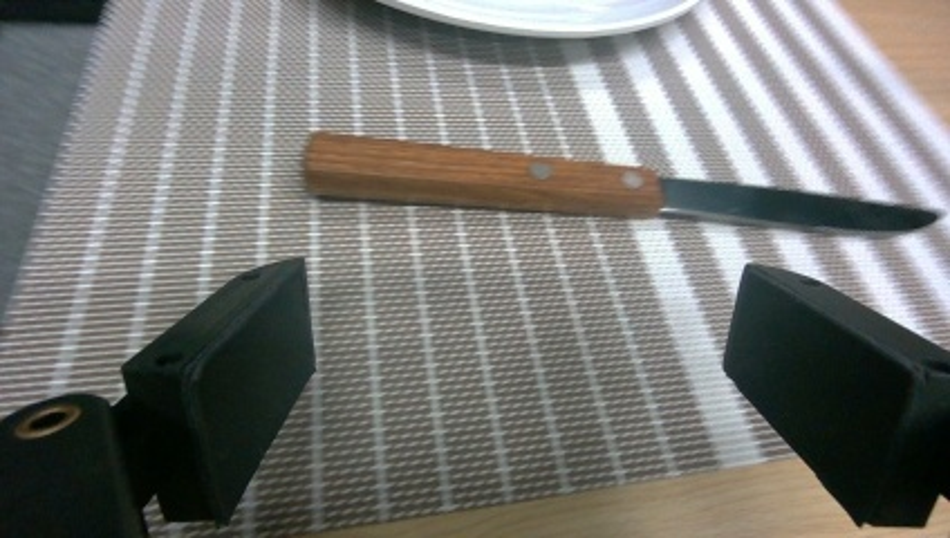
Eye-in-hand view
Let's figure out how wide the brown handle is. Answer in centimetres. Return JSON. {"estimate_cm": 1.5}
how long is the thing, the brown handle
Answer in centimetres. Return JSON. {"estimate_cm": 9.7}
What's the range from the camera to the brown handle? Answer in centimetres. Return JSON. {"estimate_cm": 12.5}
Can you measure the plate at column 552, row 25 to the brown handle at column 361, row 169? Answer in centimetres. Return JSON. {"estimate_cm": 8.4}
